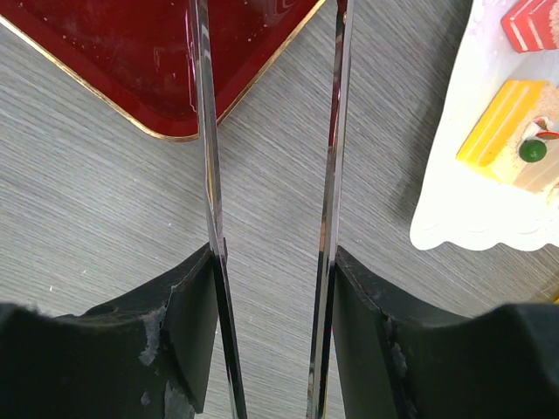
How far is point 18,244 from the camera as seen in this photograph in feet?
0.659

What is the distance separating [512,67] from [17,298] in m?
0.363

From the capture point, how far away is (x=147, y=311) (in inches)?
2.85

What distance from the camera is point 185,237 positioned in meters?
0.226

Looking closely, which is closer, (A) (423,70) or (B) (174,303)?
(B) (174,303)

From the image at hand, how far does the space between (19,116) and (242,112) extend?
118 mm

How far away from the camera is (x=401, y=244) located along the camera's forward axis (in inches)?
10.87

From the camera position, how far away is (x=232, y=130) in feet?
0.685

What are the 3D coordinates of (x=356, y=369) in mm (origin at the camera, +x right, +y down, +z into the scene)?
(20, 41, 88)

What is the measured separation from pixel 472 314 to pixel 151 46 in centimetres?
35.2

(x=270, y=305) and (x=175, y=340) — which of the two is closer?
(x=175, y=340)

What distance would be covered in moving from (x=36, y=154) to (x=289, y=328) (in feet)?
0.694

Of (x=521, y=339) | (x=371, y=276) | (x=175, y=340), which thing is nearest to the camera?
(x=521, y=339)

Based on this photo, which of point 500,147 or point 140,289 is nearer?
point 140,289

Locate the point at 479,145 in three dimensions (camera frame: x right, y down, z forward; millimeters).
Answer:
(139, -45, 237)

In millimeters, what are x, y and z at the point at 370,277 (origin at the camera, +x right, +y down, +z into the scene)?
(26, 20, 100)

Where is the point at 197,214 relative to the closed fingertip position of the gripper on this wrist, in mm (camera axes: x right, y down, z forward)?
(-51, -15, 73)

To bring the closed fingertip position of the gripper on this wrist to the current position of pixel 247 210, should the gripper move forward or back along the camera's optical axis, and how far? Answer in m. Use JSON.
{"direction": "forward", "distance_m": 0.081}

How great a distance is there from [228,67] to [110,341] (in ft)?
0.569

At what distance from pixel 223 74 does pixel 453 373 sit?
186 mm

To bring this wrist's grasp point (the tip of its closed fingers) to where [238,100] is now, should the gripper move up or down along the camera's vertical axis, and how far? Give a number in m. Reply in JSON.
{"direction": "up", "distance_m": 0.076}

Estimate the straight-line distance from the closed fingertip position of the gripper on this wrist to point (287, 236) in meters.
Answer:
0.097

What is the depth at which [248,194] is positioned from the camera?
8.92 inches

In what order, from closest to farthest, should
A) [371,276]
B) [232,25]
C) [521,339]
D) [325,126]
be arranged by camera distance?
[521,339] → [371,276] → [232,25] → [325,126]

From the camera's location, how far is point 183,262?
115 millimetres

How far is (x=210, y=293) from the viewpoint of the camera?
11.7 cm

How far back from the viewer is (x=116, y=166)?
199mm
